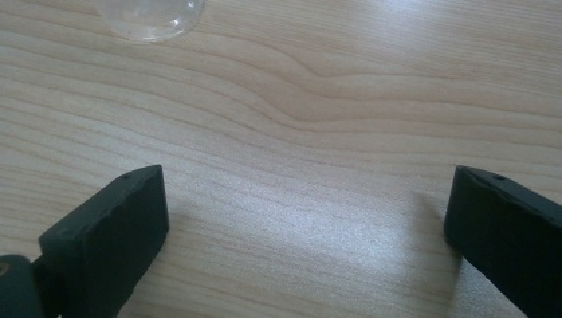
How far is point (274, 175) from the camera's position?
107mm

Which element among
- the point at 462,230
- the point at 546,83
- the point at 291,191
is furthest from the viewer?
the point at 546,83

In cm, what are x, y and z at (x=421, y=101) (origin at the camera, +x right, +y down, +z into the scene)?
(5.9, -2.4, 12.2)

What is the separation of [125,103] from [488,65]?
160mm

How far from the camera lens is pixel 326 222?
0.326ft

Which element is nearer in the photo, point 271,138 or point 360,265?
point 360,265

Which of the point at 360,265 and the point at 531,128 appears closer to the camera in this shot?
the point at 360,265

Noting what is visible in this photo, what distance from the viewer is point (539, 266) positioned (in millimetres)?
61

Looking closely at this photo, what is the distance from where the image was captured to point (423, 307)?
88 millimetres

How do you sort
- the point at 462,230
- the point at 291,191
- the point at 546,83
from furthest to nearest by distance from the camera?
the point at 546,83 > the point at 291,191 > the point at 462,230

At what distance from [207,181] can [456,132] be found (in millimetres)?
99

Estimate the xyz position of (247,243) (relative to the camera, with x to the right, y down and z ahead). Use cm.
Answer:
(-1.1, 2.8, 9.6)

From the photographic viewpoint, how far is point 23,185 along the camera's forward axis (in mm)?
104

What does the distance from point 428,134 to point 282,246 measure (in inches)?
2.84

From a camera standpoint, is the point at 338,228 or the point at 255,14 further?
the point at 255,14

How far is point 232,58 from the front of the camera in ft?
0.434

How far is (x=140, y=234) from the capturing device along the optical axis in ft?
0.232

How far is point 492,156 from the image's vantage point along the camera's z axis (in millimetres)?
111

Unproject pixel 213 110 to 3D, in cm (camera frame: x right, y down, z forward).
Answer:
(-2.7, -2.0, 11.9)

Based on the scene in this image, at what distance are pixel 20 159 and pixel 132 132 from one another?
0.136 feet

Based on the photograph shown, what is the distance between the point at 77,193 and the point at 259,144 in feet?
0.222

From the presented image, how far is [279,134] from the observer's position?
0.114 meters

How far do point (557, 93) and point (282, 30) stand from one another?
0.123m
